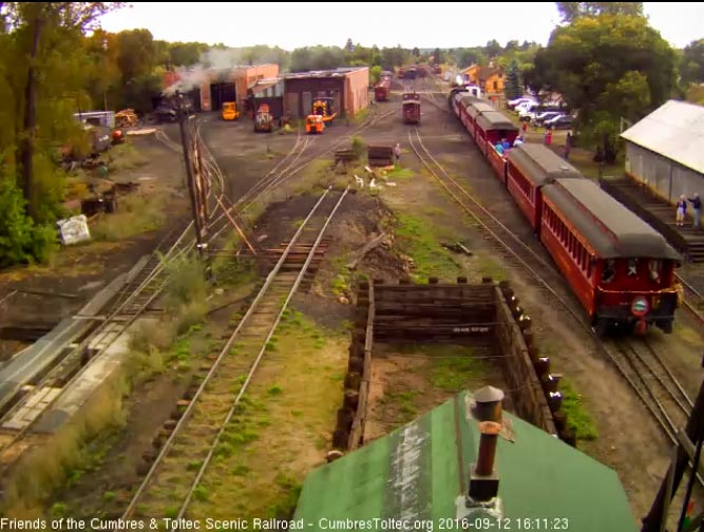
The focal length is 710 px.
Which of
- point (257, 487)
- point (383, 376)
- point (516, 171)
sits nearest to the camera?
point (257, 487)

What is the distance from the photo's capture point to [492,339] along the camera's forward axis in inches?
560

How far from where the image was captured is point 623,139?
29531 mm

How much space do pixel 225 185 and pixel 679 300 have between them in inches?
810

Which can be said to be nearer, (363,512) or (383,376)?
(363,512)

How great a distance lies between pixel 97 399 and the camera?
468 inches

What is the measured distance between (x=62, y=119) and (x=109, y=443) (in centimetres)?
1592

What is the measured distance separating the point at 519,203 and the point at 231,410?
51.5 feet

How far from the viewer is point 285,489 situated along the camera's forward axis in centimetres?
909

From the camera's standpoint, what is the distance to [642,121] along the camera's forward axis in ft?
95.2

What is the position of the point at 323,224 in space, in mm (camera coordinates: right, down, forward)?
(-869, -1271, 21703)

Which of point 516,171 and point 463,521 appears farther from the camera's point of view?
point 516,171

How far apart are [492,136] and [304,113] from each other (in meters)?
23.2

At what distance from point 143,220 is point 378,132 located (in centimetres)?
2410

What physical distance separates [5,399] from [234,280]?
640cm

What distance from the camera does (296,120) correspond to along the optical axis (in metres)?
51.3

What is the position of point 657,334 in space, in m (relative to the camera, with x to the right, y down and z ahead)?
(6.30, 1.41, 14.70)

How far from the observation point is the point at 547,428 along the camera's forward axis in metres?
8.40

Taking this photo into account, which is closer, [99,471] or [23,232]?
[99,471]

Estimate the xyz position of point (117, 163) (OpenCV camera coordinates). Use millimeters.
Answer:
(-12315, -5409, 37406)

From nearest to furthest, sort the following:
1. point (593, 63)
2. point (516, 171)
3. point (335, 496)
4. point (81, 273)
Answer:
point (335, 496) → point (81, 273) → point (516, 171) → point (593, 63)

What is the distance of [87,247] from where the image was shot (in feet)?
73.6

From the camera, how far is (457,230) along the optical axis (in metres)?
22.8
